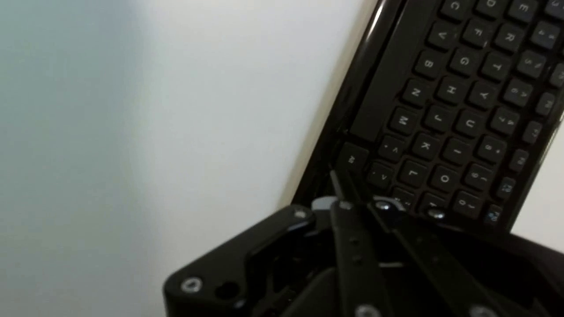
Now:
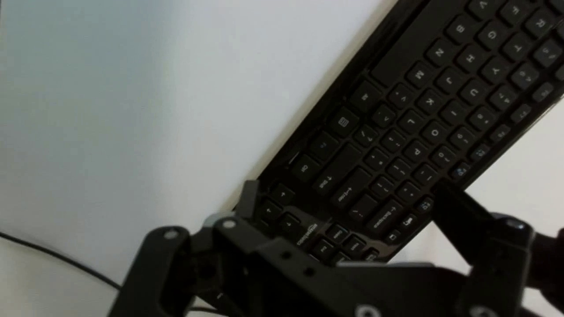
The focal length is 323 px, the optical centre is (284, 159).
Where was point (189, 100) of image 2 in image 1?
[157, 214]
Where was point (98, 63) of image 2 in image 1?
[49, 198]
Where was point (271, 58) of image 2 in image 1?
[238, 146]
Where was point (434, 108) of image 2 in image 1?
[433, 151]
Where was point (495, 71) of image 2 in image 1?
[484, 95]
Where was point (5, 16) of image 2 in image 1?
out of view
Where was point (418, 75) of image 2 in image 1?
[403, 121]
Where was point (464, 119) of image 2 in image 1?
[471, 154]
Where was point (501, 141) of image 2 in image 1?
[524, 169]
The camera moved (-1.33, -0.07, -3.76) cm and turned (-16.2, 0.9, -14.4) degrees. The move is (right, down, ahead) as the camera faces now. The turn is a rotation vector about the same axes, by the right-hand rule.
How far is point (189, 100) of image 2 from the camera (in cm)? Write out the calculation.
In image 1: (157, 214)
Lens distortion: small
Corrected for the turn = (157, 214) rotated by (16.2, -0.9, 14.4) degrees = (152, 89)
Disparity in x = 152 - 189 = -37 px
Pixels from centre = 152 - 284 = -132 px
Depth = (focal length * move right - pixels from centre * move ahead) / disparity = (323 * (-1.33) - (-132) * (-3.76)) / (-37) = (-429.59 - 496.32) / (-37) = -925.91 / (-37) = 25.0 cm
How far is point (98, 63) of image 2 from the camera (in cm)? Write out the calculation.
In image 1: (49, 198)
Lens distortion: small
Corrected for the turn = (49, 198) rotated by (16.2, -0.9, 14.4) degrees = (43, 43)
Disparity in x = 43 - 98 = -55 px
Pixels from centre = 43 - 284 = -241 px
Depth = (focal length * move right - pixels from centre * move ahead) / disparity = (323 * (-1.33) - (-241) * (-3.76)) / (-55) = (-429.59 - 906.16) / (-55) = -1335.75 / (-55) = 24.3 cm
